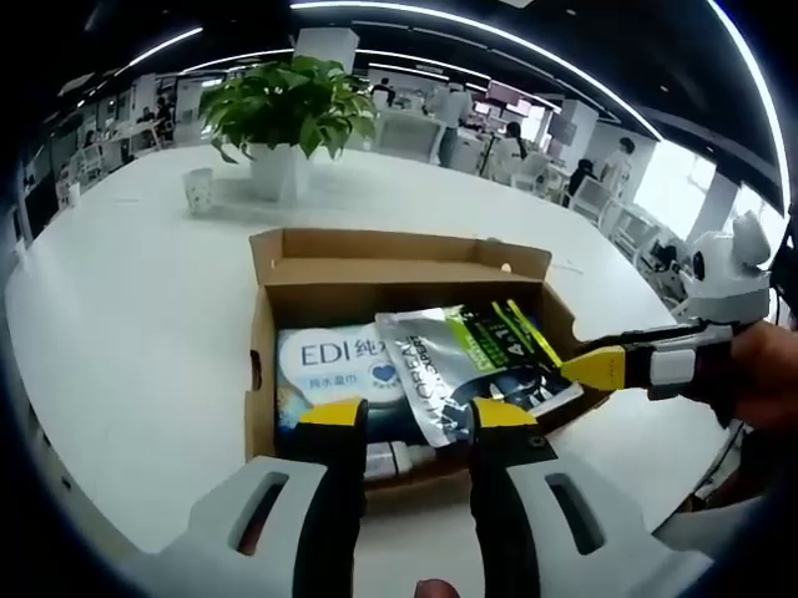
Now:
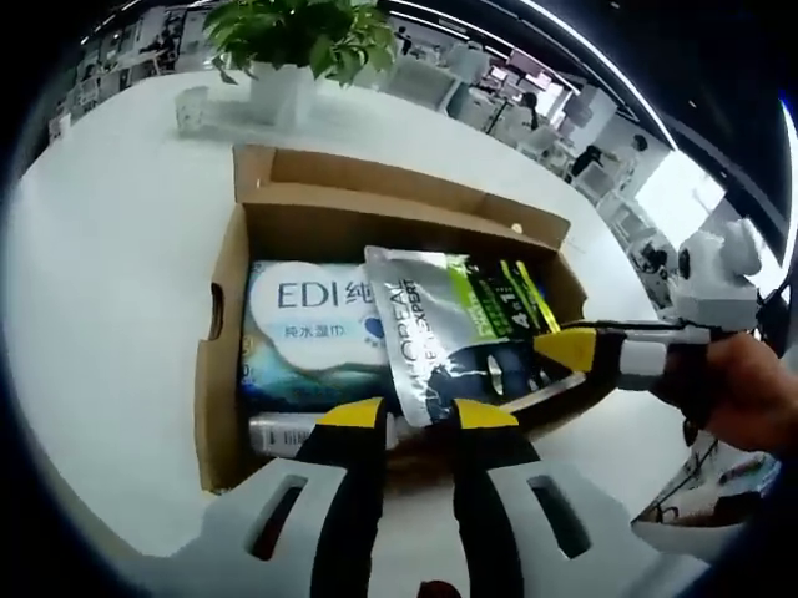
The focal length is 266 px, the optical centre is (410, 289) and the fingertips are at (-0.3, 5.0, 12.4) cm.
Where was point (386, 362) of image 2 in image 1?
[402, 400]
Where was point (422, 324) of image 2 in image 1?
[430, 369]
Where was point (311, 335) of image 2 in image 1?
[330, 384]
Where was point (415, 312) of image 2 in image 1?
[423, 360]
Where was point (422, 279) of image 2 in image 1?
[425, 333]
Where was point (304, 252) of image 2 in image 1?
[319, 319]
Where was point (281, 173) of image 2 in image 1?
[290, 250]
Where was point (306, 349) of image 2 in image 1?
[328, 395]
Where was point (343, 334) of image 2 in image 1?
[356, 381]
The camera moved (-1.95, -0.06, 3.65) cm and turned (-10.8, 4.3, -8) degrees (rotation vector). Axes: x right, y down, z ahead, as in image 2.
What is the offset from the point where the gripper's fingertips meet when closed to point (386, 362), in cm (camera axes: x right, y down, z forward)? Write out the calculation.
In image 1: (402, 400)
Lens distortion: too large to triangulate
Depth by eye ≈ 13.9 cm
Right of the camera = (x - centre x) × depth / focal length = (386 - 410) × 13.9 / 266 = -1.3 cm
Down from the camera = (y - centre y) × depth / focal length = (362 - 289) × 13.9 / 266 = 3.8 cm
Offset = (right, down, depth) - fingertips = (-1.3, 3.8, 13.9) - (-0.3, 5.0, 12.4) = (-1.0, -1.2, 1.5) cm
Between the fingers? maybe
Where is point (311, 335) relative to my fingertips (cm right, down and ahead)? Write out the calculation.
In image 1: (330, 384)
Lens distortion: too large to triangulate
Depth by eye ≈ 13.5 cm
Right of the camera ≈ -5.4 cm
Down from the camera ≈ 2.5 cm
Offset = (right, down, depth) - fingertips = (-5.4, 2.5, 13.5) - (-0.3, 5.0, 12.4) = (-5.1, -2.5, 1.1) cm
Between the fingers? no
